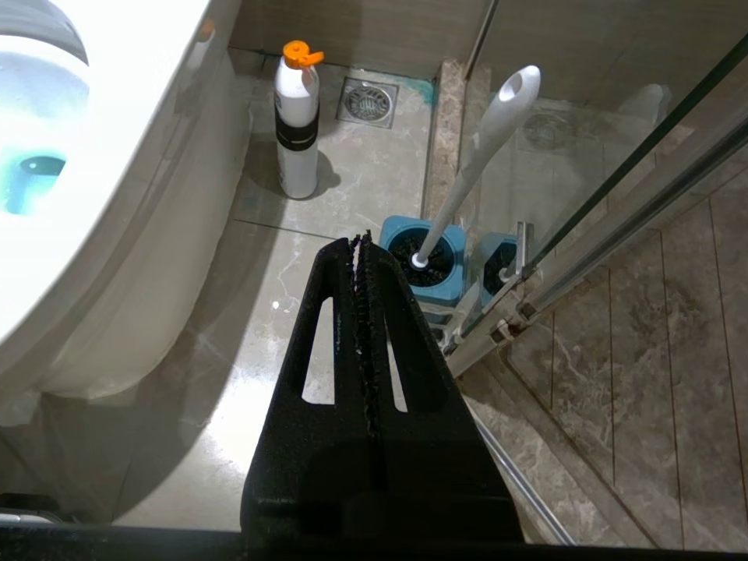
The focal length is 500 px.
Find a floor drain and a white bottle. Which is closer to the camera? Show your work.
Floor drain: at (368, 96), depth: about 89.3 cm
White bottle: at (296, 80), depth: about 59.8 cm
Comparison: 59.8 < 89.3
Closer to the camera: white bottle
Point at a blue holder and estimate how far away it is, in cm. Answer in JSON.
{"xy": [442, 294], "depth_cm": 55.4}
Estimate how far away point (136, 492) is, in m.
0.639
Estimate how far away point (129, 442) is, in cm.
66.4
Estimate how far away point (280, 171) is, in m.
0.771
